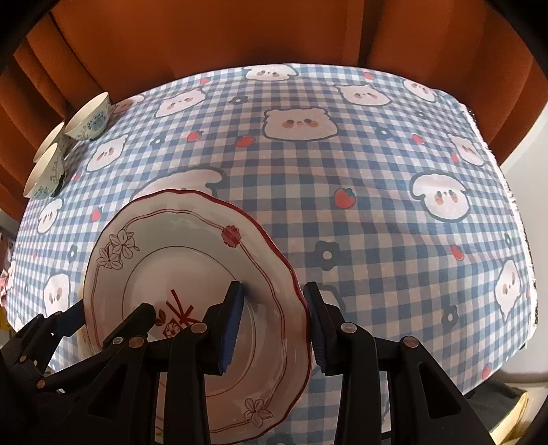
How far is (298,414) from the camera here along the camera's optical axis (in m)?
0.13

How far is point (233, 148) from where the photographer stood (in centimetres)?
24.3

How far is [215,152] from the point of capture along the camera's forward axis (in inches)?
9.53

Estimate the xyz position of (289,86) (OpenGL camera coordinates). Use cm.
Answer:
(2.9, 25.8, -30.2)

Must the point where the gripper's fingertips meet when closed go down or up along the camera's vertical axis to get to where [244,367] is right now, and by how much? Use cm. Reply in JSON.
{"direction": "down", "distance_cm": 3.9}

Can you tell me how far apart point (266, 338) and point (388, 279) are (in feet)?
0.44

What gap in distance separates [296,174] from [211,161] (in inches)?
4.07

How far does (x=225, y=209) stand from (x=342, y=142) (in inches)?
7.86

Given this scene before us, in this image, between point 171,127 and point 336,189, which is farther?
point 171,127

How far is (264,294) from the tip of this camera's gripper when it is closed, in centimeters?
2.6

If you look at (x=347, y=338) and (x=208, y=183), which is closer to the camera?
(x=347, y=338)

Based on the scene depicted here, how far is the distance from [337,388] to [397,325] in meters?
0.08

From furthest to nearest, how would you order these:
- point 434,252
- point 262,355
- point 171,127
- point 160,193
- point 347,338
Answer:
point 171,127 → point 434,252 → point 160,193 → point 262,355 → point 347,338

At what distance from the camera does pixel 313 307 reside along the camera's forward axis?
0.09m

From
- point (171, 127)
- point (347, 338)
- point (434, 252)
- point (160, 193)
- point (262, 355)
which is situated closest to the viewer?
point (347, 338)

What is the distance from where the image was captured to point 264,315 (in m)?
0.10

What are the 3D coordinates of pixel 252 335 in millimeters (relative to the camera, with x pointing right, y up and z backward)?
(-11, -57, -109)

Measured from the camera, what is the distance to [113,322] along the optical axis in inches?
4.61

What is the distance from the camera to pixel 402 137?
0.25 metres

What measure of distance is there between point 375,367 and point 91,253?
7.29 inches

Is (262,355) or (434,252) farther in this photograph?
(434,252)

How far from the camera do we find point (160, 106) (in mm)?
307

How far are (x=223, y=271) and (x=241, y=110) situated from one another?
0.26 m

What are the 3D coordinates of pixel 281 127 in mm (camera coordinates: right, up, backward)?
(12, 143, -255)

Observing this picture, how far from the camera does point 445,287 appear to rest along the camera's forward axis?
164 millimetres

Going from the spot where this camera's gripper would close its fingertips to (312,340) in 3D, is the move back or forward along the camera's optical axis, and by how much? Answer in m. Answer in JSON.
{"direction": "back", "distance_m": 0.043}

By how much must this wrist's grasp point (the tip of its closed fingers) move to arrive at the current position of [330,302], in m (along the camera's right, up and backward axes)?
(0.049, -0.022, -0.041)
